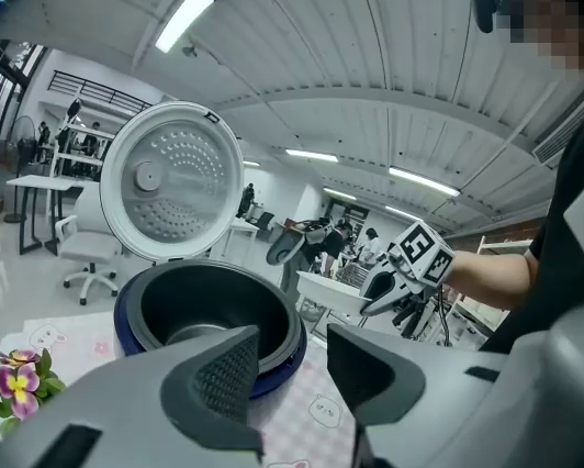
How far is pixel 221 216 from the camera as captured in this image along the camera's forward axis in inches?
13.96

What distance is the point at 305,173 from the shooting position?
4.83m

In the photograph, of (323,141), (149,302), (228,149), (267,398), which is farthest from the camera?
(323,141)

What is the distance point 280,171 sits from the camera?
502.7cm

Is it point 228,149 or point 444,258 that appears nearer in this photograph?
point 444,258

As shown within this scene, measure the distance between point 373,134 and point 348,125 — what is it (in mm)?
447

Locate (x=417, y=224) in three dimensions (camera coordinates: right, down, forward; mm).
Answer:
(216, -19, 248)

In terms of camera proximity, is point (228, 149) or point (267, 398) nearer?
point (267, 398)

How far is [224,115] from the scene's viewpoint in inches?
126.73

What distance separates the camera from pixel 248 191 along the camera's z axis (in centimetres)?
474.2

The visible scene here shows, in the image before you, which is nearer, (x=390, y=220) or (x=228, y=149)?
(x=228, y=149)

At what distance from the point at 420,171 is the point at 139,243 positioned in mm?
4010

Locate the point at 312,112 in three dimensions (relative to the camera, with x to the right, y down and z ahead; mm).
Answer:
(347, -2069, 2506)

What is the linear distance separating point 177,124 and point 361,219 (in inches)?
217.11

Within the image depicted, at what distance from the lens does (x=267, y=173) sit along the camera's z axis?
5179mm

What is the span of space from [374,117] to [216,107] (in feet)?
10.22

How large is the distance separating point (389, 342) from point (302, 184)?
16.479 ft

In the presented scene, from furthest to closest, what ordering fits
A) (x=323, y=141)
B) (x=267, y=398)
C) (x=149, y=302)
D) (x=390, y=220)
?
1. (x=390, y=220)
2. (x=323, y=141)
3. (x=149, y=302)
4. (x=267, y=398)

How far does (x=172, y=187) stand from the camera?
0.777 ft

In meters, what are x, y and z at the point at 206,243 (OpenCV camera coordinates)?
(-0.179, 0.018, 0.328)

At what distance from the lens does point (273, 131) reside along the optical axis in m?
3.53

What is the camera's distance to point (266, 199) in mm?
5138

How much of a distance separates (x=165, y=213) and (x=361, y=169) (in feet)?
13.50
